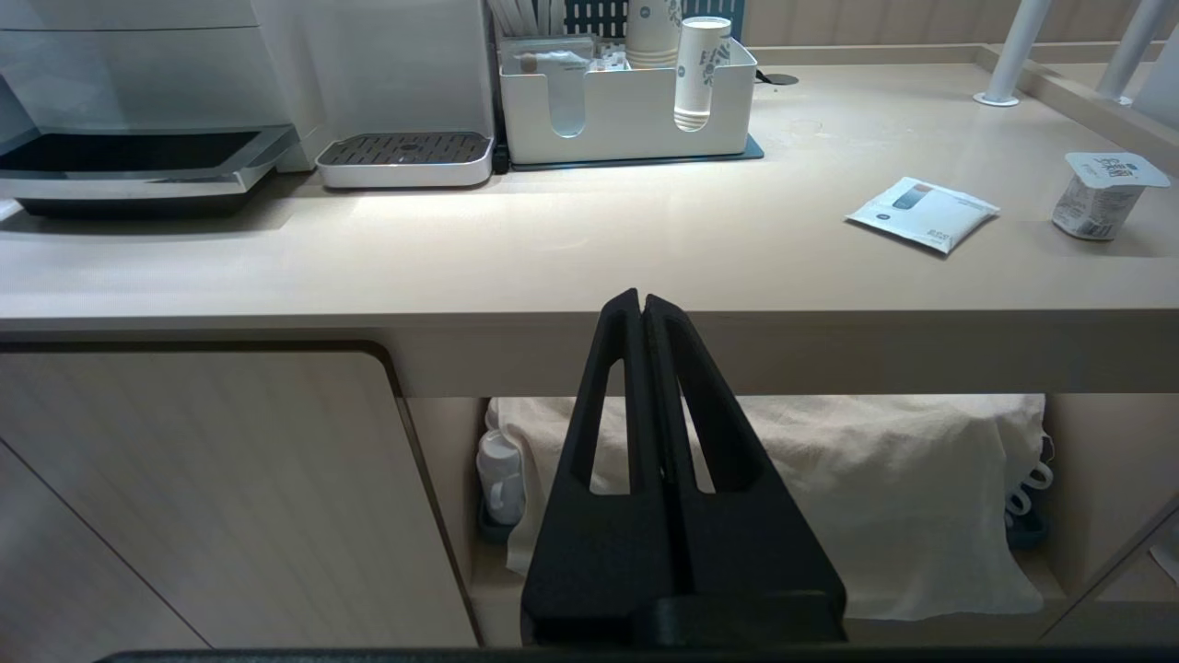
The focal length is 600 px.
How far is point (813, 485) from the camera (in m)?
0.78
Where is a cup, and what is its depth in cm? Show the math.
Pixel: (1101, 196)
Edges: (1100, 241), (1121, 152)
Apparent span = √((1121 - 1100)² + (241 - 152)²) = 91 px
Actual span ≈ 7.9 cm
Depth = focal length · actual span / apparent span = 600 · 7.9 / 91 = 52.1 cm
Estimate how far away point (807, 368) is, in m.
0.52
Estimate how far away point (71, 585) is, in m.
0.79
